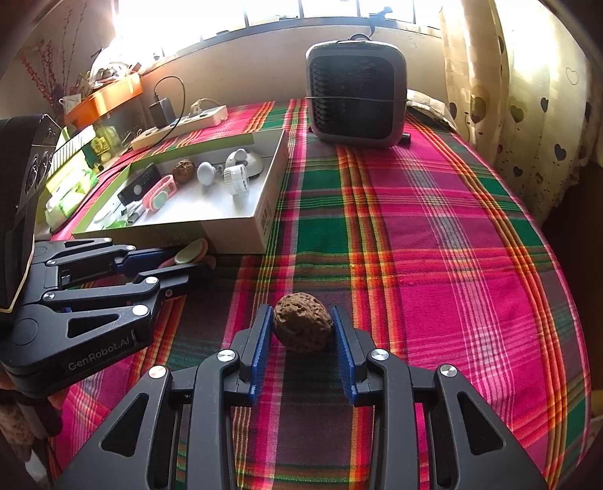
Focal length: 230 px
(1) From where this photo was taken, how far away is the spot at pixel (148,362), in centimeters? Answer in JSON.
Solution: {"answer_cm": 11.5}
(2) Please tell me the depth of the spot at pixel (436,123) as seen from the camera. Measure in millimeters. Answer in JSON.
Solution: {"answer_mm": 319}
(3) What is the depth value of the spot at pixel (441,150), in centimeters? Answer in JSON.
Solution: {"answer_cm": 24.5}
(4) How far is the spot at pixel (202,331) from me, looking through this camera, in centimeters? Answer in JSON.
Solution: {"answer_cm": 12.8}
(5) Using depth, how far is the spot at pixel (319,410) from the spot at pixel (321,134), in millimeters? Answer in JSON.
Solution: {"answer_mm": 271}
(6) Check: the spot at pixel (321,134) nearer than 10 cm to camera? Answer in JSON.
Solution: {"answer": false}
